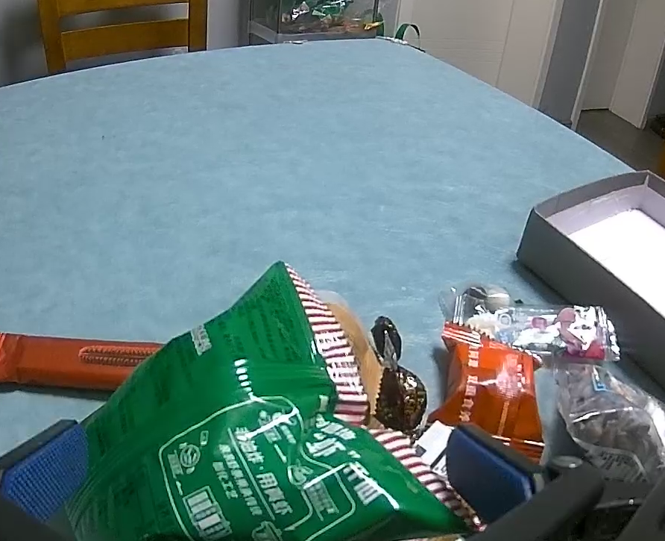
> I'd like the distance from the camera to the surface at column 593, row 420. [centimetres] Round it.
21
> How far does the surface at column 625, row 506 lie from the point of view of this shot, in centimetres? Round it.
8
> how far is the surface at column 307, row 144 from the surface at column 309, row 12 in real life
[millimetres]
1163
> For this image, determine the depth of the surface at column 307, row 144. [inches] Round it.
19
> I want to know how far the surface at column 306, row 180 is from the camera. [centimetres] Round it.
43
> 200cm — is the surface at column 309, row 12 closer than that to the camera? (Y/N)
Y
